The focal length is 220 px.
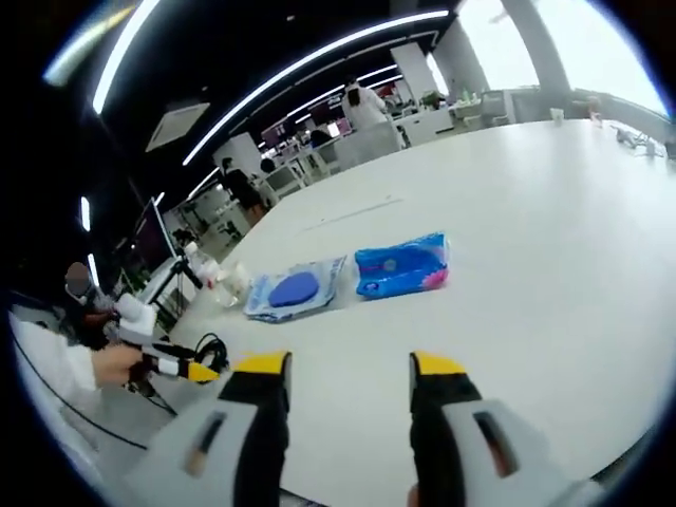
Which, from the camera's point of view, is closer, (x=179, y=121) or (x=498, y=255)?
(x=498, y=255)

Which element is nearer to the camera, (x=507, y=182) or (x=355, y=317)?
(x=355, y=317)

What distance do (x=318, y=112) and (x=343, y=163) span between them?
2148 mm

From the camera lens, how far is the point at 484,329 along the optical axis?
18.8cm

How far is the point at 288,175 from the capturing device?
2.88 m

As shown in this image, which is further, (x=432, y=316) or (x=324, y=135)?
(x=324, y=135)

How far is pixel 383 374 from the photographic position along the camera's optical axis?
0.20 m

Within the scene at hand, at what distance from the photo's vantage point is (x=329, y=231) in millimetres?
553

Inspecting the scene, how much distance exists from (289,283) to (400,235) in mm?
224

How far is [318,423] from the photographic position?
0.598ft

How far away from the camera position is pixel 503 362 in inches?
5.89

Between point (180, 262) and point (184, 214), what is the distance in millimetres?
5447

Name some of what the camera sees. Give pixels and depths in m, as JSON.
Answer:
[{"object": "blue packet", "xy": [401, 266], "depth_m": 0.307}]

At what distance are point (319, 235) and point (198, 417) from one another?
496 mm

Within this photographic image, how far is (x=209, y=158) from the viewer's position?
4.45m

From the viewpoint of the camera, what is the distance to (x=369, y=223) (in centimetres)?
48.9

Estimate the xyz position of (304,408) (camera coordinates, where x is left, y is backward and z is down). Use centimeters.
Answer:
(4.8, -20.3, 16.9)

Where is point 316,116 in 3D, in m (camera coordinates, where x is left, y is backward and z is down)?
(0.475, -2.887, -2.142)
